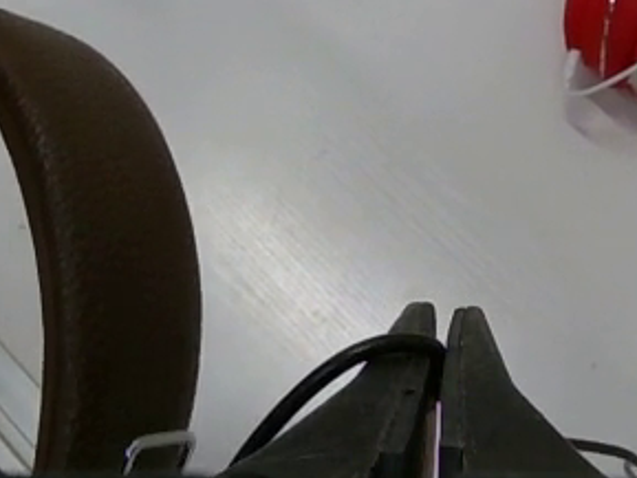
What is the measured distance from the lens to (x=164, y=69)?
1.696 feet

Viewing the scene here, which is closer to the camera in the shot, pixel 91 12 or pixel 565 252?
pixel 565 252

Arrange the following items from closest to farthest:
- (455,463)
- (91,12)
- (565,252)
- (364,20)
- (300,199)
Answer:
(455,463) → (565,252) → (300,199) → (364,20) → (91,12)

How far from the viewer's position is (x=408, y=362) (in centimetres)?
11.3

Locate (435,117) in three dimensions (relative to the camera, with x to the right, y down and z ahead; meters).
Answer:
(0.065, -0.067, 0.477)

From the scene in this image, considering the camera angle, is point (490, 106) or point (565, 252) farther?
point (490, 106)

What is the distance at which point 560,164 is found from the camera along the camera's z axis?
45.5cm

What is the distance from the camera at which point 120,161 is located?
0.175 m

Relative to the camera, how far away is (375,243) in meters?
0.457

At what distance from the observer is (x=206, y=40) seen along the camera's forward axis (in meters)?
0.519

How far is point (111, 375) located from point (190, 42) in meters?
0.387

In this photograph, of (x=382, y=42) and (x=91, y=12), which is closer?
(x=382, y=42)

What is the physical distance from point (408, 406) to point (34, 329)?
0.406 meters

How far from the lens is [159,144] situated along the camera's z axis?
0.189 meters

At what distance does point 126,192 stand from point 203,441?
0.938 ft

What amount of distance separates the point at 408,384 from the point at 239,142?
0.397 m

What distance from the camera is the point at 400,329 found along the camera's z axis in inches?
5.52

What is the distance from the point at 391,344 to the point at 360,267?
0.332m

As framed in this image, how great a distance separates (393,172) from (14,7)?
10.02 inches

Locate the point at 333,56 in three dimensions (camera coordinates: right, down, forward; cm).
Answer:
(1.0, -10.5, 50.2)

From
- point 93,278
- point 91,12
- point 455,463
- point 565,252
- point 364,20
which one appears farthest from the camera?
point 91,12

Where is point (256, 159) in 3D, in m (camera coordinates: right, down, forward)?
(-0.032, -0.044, 0.486)

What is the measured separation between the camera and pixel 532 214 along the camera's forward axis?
0.447m
